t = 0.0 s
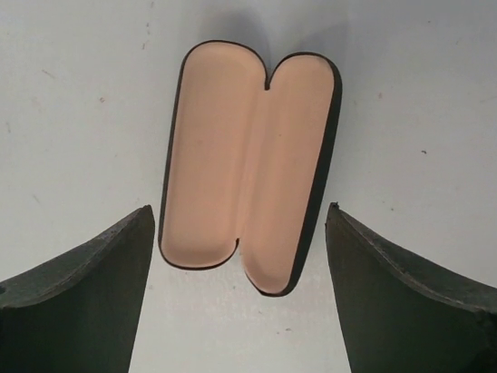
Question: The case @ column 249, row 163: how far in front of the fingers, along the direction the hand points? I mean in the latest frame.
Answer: 104 mm

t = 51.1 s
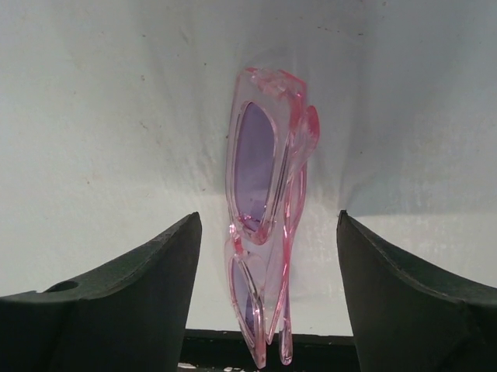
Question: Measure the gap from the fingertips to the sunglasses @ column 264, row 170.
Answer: 24 mm

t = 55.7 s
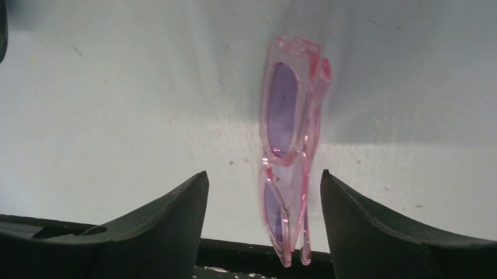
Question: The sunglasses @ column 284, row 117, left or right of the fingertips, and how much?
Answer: 13 mm to the right

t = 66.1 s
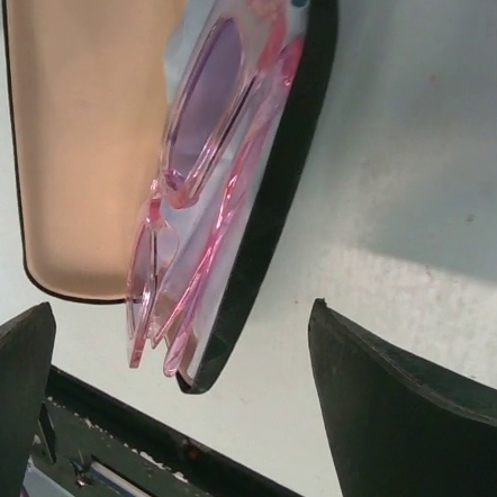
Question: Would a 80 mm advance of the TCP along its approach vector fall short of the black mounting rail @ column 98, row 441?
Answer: nope

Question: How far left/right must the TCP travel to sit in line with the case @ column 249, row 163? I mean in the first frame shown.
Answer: 7 mm to the right

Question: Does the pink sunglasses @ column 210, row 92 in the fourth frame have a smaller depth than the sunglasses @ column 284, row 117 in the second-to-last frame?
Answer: yep

